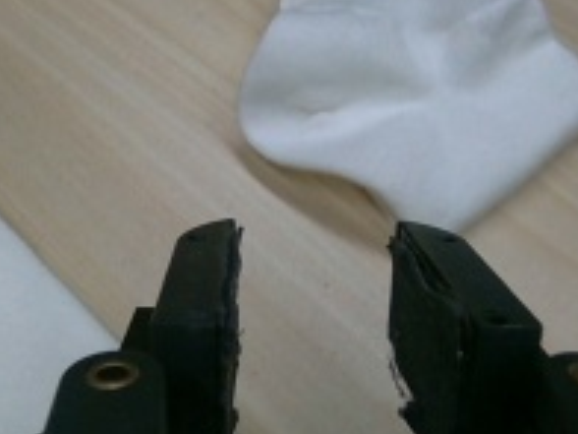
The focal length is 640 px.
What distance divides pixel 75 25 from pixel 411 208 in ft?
0.383

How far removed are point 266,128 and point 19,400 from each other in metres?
0.092

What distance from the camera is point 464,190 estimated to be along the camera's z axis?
168mm

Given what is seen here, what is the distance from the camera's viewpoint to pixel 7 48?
189mm

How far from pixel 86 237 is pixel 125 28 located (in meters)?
0.072

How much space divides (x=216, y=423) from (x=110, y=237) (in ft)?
0.327

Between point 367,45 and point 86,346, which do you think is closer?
point 86,346

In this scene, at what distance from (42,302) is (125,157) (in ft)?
0.153

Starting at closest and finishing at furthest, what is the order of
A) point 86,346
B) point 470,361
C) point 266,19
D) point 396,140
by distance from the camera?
point 470,361 < point 86,346 < point 396,140 < point 266,19

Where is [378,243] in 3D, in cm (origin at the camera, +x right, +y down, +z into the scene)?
(2.4, 0.7, 17.3)

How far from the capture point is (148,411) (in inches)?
2.46

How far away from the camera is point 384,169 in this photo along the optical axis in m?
0.164

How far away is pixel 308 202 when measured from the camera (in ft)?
0.578

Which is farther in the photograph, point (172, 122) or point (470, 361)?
point (172, 122)

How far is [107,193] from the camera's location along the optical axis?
0.559ft

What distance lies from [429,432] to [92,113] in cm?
13.7

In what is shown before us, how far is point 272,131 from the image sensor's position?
17.4 cm

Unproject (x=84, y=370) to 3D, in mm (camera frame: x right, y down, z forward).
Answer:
(-22, 17, 69)

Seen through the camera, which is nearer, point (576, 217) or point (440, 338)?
point (440, 338)

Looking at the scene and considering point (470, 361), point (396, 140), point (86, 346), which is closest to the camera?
point (470, 361)

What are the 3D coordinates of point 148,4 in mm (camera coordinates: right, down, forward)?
(-45, -67, 202)

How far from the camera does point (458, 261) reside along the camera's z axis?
8.6 centimetres

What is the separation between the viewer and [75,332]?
15.0cm
